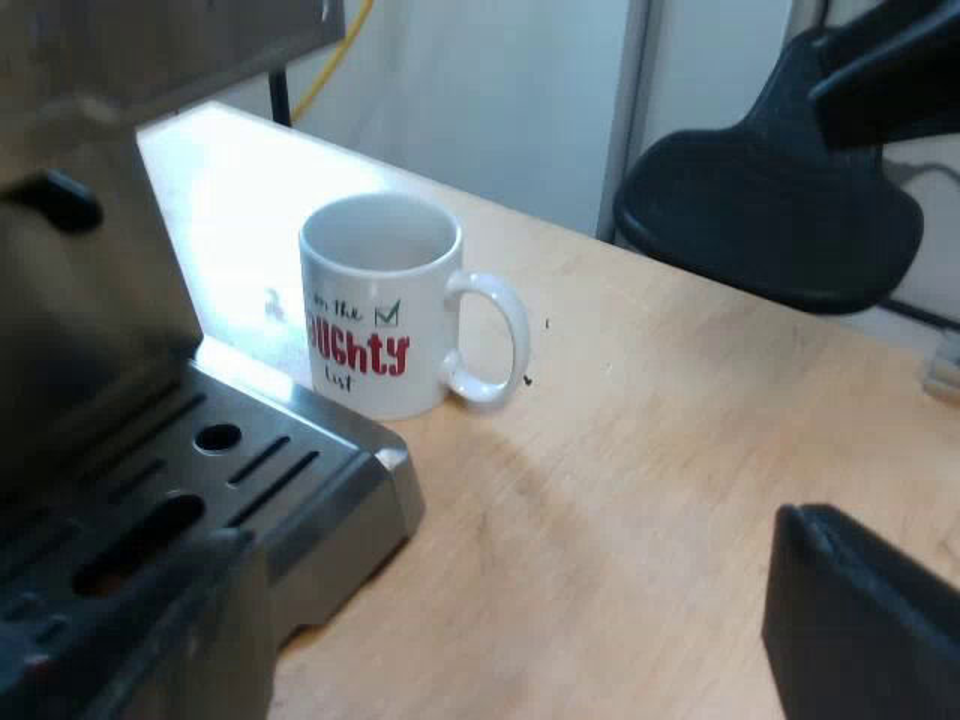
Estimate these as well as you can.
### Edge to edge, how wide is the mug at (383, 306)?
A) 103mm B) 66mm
A

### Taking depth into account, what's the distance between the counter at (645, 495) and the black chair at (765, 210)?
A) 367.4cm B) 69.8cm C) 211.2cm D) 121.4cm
B

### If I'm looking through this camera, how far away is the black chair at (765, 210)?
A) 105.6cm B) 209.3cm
A

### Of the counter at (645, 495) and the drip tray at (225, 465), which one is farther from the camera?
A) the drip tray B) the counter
B

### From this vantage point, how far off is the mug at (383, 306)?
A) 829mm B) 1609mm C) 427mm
C

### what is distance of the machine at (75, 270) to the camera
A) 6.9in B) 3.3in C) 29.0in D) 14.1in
D

